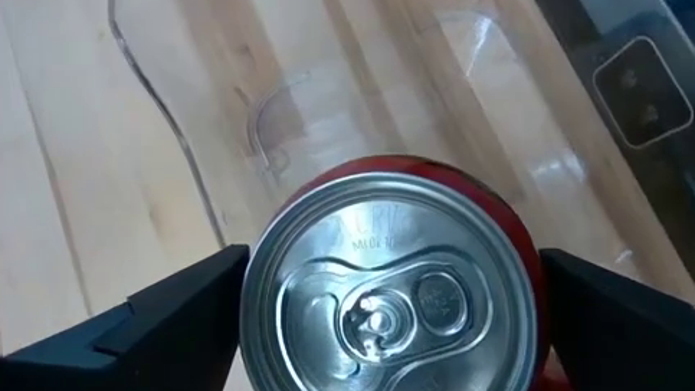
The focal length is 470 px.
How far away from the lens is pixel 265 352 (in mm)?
88

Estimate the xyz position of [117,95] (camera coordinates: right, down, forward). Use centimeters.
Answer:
(-12.3, -5.4, 25.0)

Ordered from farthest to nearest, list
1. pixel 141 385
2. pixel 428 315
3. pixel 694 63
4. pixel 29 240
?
pixel 29 240 → pixel 694 63 → pixel 428 315 → pixel 141 385

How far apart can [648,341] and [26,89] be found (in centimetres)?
29.7

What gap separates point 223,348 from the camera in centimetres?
9.1

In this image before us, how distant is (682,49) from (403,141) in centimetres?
12.3

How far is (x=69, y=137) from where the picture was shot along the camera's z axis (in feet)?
0.808

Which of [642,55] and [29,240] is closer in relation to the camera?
[642,55]

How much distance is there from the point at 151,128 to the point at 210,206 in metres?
0.054

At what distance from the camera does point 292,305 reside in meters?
0.087

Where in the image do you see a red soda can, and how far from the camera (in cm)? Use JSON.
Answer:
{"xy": [390, 315], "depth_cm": 8.4}

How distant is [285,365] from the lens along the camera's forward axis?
0.087 m

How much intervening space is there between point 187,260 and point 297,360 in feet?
0.526

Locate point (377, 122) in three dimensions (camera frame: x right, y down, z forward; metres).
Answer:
(0.016, -0.038, 0.241)

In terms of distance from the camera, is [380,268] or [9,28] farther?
[9,28]

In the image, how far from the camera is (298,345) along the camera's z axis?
8.7 centimetres

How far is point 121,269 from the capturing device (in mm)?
232

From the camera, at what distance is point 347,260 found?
0.087 metres
